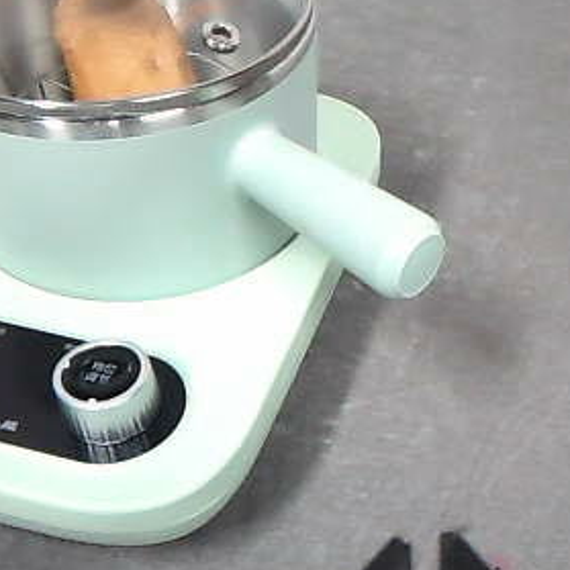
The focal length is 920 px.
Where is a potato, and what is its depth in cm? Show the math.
Pixel: (121, 43)
Edge pixels: (59, 48), (177, 33)
Size in the image = √((177 - 59)² + (48 - 33)²) = 119 px
True size ≈ 4.5 cm
Depth = focal length · true size / size in the image = 920 · 4.5 / 119 = 34.8 cm
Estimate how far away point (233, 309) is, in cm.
37.1
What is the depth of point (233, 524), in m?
0.369
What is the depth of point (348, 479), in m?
0.386
